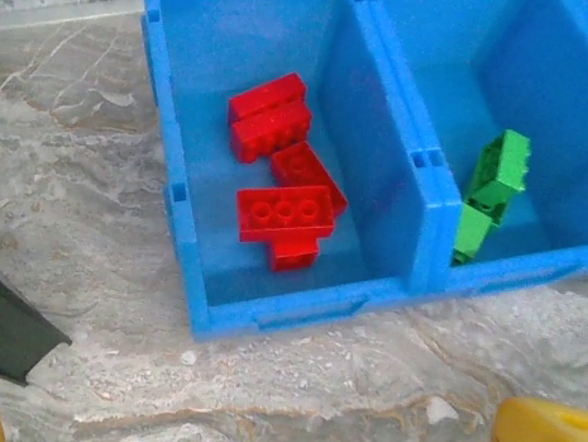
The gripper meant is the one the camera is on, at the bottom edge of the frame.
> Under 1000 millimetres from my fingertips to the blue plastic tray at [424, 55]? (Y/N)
Y
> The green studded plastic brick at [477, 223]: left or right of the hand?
Right
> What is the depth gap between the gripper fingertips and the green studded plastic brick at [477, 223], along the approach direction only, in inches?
10.4 inches
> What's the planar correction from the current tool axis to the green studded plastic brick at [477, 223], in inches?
Right 6.7 inches; down 2.8 inches
